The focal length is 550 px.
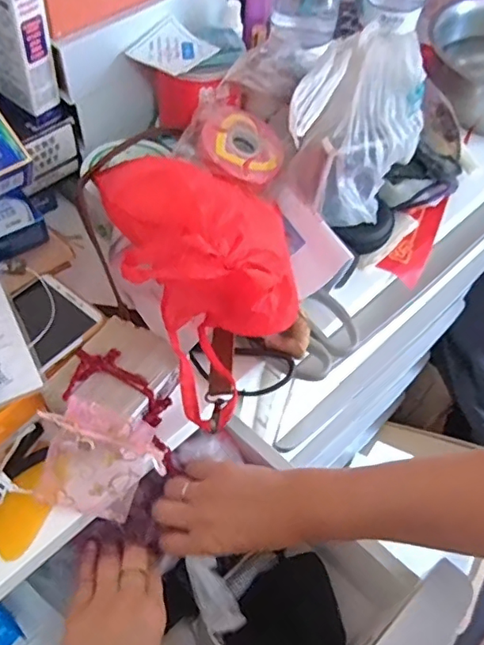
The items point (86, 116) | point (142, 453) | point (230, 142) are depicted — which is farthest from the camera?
point (86, 116)

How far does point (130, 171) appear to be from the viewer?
1.500ft

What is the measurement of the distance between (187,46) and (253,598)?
0.51 m

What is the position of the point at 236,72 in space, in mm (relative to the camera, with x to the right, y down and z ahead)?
(-7, -222, 540)

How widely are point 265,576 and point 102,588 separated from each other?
0.16 meters

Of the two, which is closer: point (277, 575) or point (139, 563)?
point (139, 563)

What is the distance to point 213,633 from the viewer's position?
445 mm

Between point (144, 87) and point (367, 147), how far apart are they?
9.62 inches

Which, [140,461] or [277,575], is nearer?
[140,461]

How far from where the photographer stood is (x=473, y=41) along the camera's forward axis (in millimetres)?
759

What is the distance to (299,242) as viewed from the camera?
21.47 inches

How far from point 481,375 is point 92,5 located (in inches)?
38.24

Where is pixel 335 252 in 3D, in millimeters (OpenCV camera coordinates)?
(83, -60, 517)

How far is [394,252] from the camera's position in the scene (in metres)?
0.59

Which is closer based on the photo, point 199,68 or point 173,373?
point 173,373

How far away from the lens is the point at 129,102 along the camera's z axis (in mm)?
601

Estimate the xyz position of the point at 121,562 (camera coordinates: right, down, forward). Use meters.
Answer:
(-0.097, 0.194, 0.420)

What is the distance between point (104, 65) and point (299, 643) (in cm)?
54.6

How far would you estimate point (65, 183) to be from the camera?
1.953ft

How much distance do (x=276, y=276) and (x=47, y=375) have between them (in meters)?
0.18

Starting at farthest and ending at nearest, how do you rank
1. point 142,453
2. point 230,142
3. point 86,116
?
point 86,116
point 230,142
point 142,453

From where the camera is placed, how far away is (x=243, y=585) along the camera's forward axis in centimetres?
47.3

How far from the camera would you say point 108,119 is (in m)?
0.61
